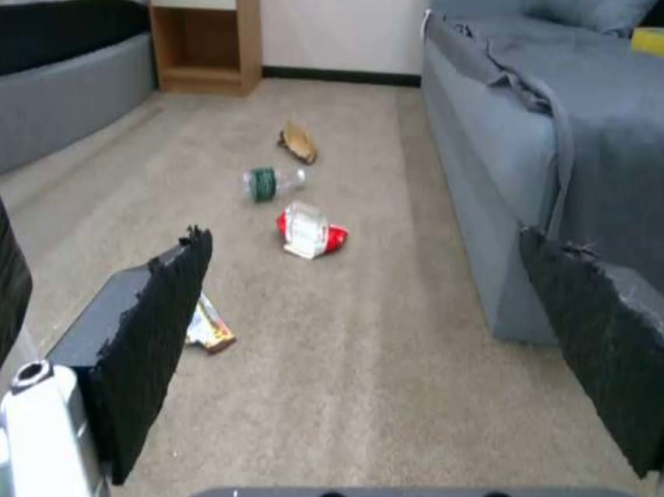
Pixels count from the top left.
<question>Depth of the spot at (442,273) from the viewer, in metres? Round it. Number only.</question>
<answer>0.80</answer>
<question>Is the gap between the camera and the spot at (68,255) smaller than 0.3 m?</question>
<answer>No</answer>
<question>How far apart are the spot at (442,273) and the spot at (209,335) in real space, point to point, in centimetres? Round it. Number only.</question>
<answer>47</answer>
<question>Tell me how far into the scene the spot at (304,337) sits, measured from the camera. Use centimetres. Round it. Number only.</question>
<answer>65</answer>
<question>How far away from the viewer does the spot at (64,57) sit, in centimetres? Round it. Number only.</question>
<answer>125</answer>
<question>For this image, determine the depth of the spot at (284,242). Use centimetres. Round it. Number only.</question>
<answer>87</answer>
